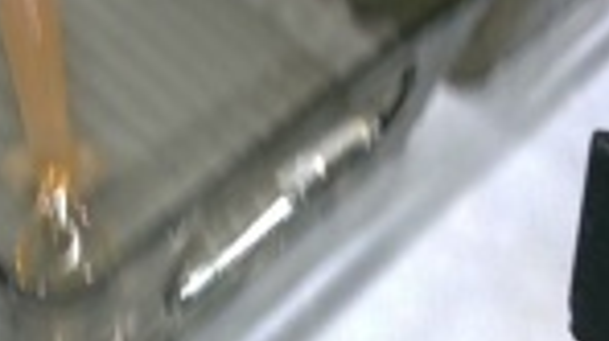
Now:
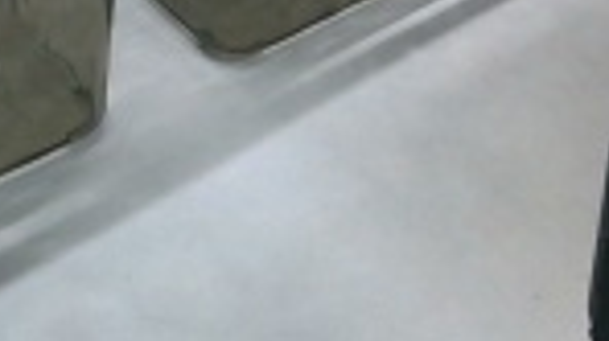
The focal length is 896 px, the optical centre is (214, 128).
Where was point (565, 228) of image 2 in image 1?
out of view
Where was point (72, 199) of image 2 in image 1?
out of view
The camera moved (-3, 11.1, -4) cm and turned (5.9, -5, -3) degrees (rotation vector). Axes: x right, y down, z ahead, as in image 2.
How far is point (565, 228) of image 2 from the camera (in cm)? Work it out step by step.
Match in image 1: out of view, so can't triangulate
Depth by eye ≈ 21.6 cm
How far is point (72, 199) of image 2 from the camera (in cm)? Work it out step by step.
Match in image 1: out of view, so can't triangulate
Depth by eye ≈ 20.3 cm
